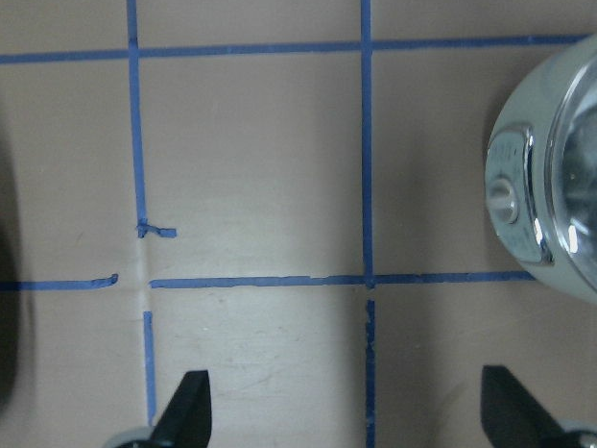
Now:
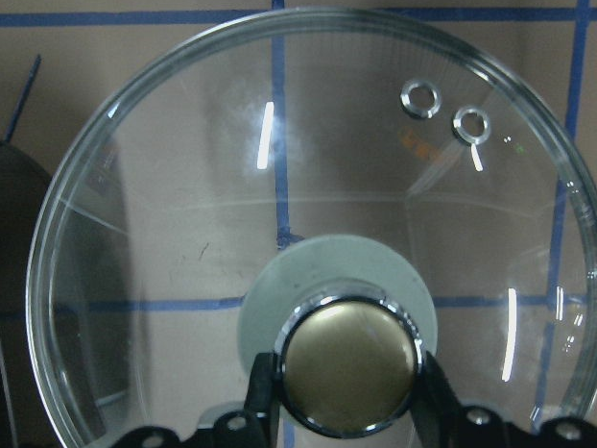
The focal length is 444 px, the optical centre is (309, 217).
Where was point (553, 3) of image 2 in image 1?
[342, 39]
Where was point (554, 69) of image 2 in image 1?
[349, 89]
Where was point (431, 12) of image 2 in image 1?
[248, 48]
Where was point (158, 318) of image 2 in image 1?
[44, 297]
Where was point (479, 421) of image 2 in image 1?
on the gripper
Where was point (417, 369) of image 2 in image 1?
on the gripper
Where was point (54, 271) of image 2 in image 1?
out of view
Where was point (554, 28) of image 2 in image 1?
[345, 57]
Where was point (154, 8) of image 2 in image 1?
[41, 50]
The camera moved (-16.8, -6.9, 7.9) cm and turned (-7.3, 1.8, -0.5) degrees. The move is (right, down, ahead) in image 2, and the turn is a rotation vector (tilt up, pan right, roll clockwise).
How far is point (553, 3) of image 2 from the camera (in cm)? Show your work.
In image 1: (342, 39)
Lens distortion: small
Corrected for the turn = (342, 39) rotated by (7.3, -1.8, 0.5) degrees = (332, -30)
Shift in x = 332 - 553 = -221 px
Pixels from centre = 332 - 309 = 23 px
Depth = (focal length * move right - pixels from centre * move ahead) / shift = (444 * (-16.8) - 23 * 7.9) / (-221) = (-7459.2 - 181.7) / (-221) = -7640.9 / (-221) = 34.6 cm
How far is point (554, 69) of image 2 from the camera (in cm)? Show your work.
In image 1: (349, 89)
Lens distortion: small
Corrected for the turn = (349, 89) rotated by (7.3, -1.8, 0.5) degrees = (338, 26)
Shift in x = 338 - 554 = -216 px
Pixels from centre = 338 - 309 = 29 px
Depth = (focal length * move right - pixels from centre * move ahead) / shift = (444 * (-16.8) - 29 * 7.9) / (-216) = (-7459.2 - 229.1) / (-216) = -7688.3 / (-216) = 35.6 cm
